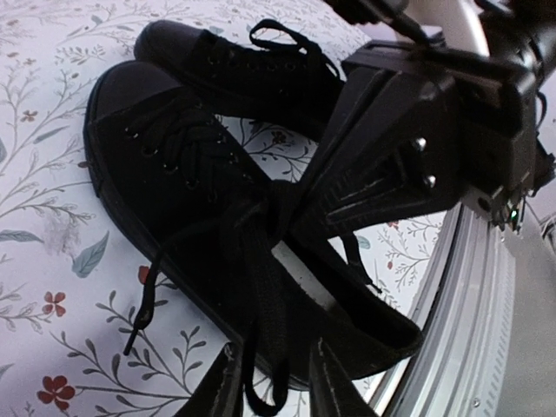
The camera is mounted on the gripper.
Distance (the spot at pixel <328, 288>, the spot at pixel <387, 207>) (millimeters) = 45
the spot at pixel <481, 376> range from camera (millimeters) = 212
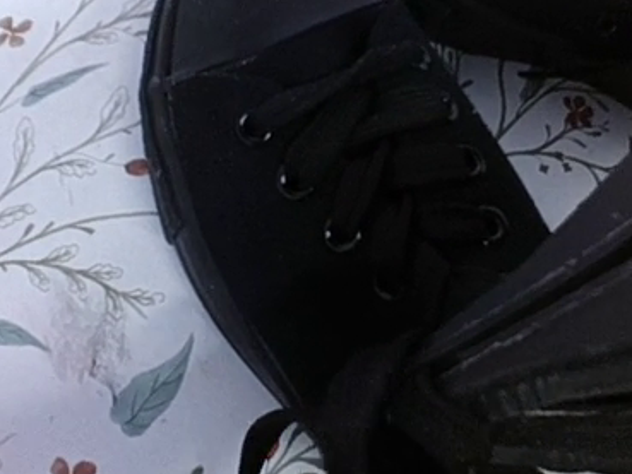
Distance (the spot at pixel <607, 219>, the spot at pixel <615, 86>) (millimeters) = 153
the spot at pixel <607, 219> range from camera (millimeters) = 81
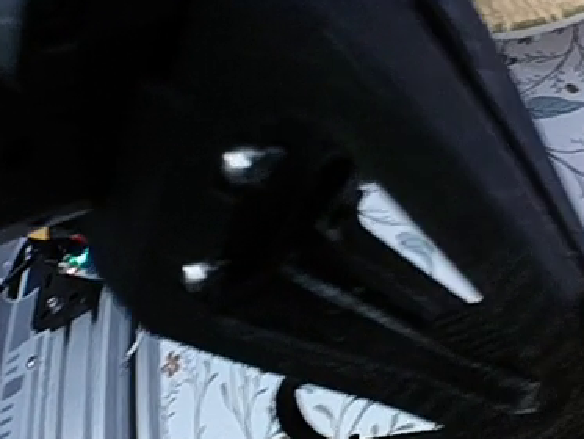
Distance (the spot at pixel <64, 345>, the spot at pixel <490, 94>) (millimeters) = 354
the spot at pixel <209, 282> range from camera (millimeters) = 76
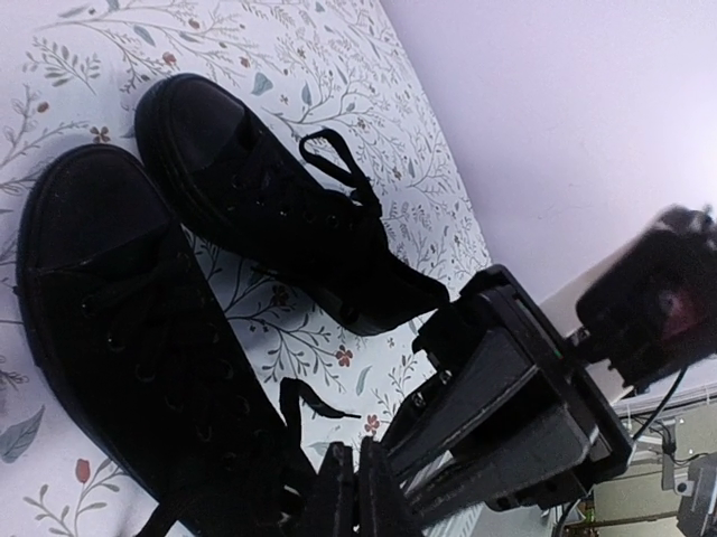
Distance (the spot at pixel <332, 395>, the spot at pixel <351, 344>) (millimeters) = 48
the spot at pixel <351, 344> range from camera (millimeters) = 298
